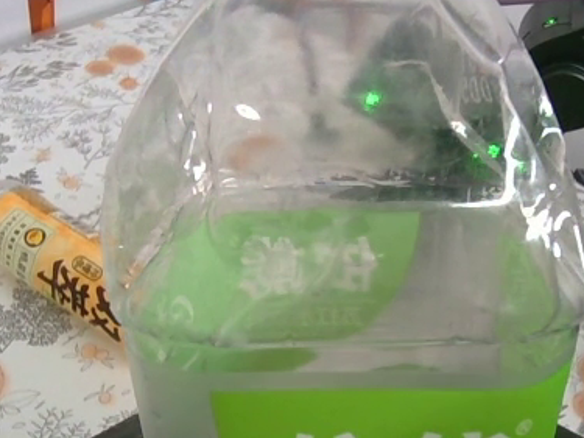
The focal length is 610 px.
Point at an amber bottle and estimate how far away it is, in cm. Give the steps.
Pixel: (42, 259)
Opposite edges: (34, 290), (77, 227)
Size in pixels = sqrt((77 - 34)**2 + (290 - 227)**2) = 76 px
True size ~ 5.6 cm
Distance = focal length * true size / size in pixels = 610 * 5.6 / 76 = 44.9 cm
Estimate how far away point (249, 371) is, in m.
0.065
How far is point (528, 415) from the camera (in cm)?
7.0
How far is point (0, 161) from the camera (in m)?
0.552
